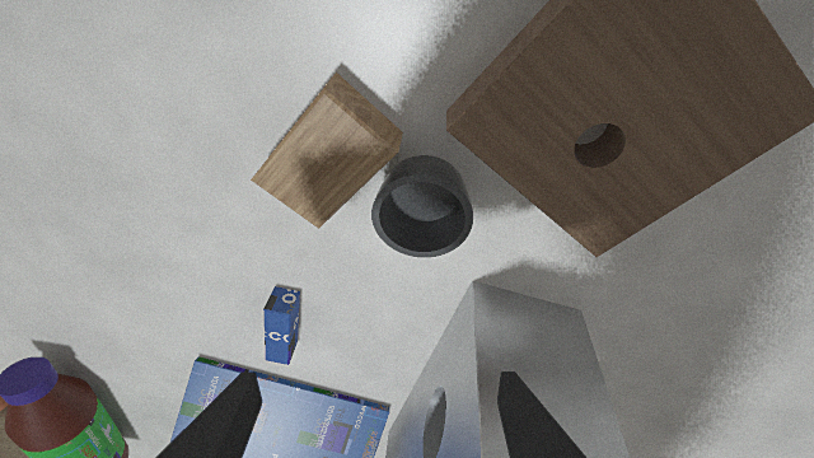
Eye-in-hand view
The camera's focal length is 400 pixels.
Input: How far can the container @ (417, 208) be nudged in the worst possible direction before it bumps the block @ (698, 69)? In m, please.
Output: about 0.014 m
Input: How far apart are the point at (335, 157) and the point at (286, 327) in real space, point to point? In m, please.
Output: about 0.119 m
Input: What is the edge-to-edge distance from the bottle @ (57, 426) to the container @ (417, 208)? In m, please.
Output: about 0.278 m
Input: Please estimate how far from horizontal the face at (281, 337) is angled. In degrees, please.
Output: about 1 deg
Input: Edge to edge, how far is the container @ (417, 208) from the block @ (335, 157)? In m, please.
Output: about 0.006 m
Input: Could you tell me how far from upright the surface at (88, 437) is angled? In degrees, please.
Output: about 14 deg
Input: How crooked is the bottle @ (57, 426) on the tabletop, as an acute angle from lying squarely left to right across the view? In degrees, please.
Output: about 83 deg
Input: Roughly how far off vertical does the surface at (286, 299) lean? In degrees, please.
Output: about 0 deg
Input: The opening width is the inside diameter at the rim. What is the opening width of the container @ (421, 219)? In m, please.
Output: about 0.037 m
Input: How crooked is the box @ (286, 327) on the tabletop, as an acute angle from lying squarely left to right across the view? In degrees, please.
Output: about 79 deg
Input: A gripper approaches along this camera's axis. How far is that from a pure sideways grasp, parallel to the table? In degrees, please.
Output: about 52 deg
